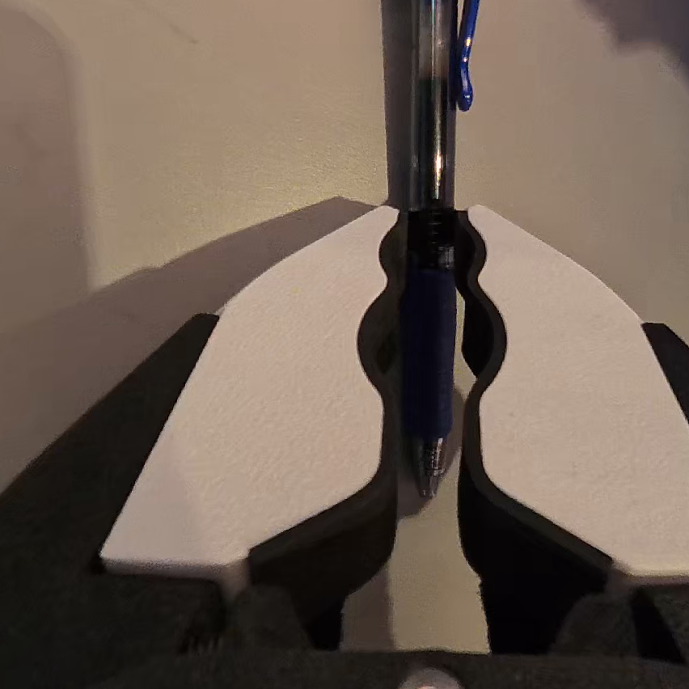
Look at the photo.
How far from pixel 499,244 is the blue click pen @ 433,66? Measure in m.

0.042 m

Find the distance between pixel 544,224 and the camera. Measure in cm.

15.4 cm

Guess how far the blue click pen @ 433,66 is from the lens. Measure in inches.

4.8 in

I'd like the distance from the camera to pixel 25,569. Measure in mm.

71 mm

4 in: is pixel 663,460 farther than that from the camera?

No

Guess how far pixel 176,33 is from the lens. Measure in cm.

12.6 cm

